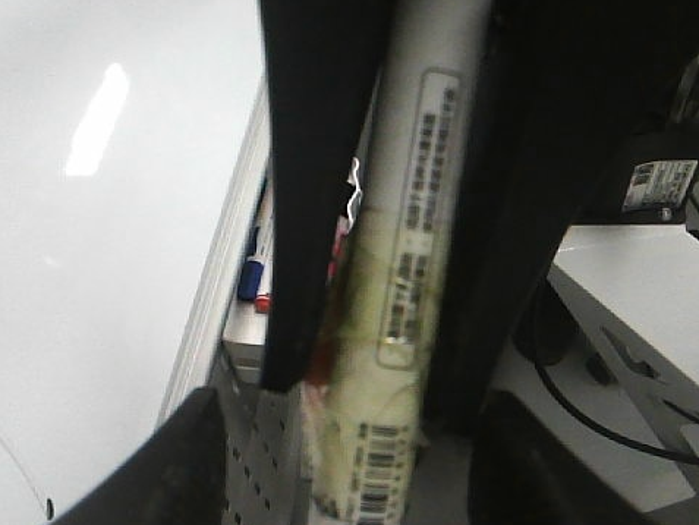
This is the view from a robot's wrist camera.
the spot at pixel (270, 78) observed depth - 3 in
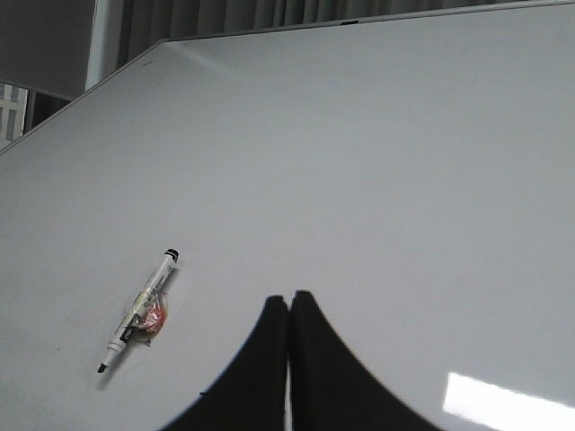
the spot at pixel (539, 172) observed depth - 16 in
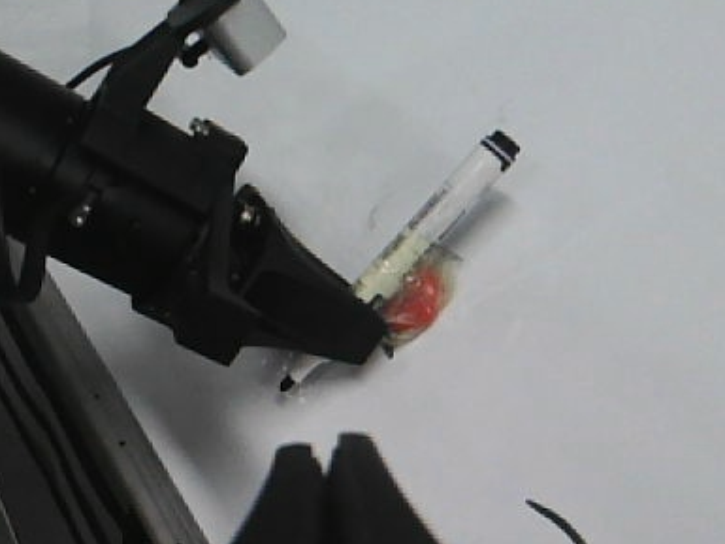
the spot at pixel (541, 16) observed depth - 16 in
